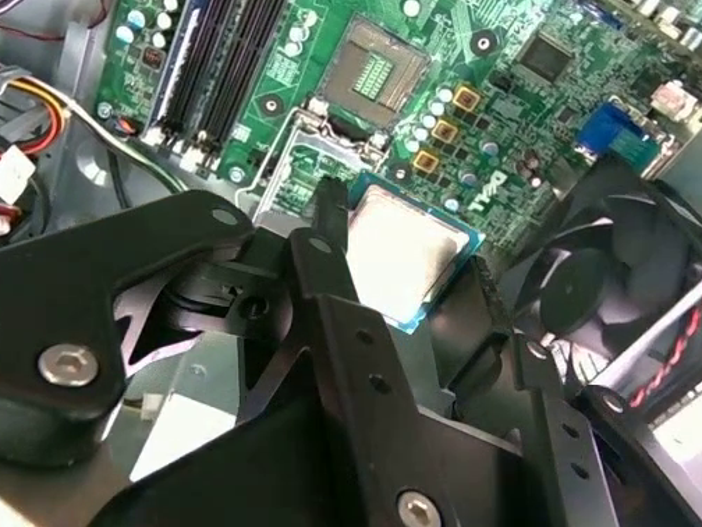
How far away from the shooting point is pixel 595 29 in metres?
0.25

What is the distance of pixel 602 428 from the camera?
4.24 inches

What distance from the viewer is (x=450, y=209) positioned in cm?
30.4

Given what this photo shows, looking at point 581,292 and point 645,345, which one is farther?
point 581,292

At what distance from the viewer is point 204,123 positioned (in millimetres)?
279

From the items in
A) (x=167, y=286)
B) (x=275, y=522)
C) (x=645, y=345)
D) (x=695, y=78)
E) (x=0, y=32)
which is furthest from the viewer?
(x=0, y=32)

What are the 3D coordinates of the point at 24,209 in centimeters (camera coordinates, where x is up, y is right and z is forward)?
(2.8, -16.9, 28.6)

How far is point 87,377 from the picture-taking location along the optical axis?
6.4 centimetres

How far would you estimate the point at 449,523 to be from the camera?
0.06 m

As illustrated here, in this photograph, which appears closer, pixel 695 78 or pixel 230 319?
pixel 230 319

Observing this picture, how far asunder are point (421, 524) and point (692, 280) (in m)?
0.14

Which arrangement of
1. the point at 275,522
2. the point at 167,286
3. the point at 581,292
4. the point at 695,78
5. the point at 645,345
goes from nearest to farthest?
the point at 275,522 → the point at 167,286 → the point at 645,345 → the point at 581,292 → the point at 695,78

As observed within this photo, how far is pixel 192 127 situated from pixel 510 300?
178 millimetres

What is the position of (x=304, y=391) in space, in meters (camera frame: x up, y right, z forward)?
(-0.020, -0.007, 0.086)

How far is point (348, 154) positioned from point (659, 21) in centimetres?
14.6

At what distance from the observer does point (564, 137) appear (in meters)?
0.28

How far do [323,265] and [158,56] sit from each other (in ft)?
0.66

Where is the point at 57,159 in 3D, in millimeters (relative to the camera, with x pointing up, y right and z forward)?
(57, -161, 304)

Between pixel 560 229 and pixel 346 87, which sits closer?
pixel 560 229

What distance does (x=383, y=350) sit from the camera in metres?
0.09

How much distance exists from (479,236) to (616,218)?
10.1 centimetres

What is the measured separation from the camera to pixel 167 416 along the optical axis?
198 millimetres

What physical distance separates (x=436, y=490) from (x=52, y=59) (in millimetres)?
300
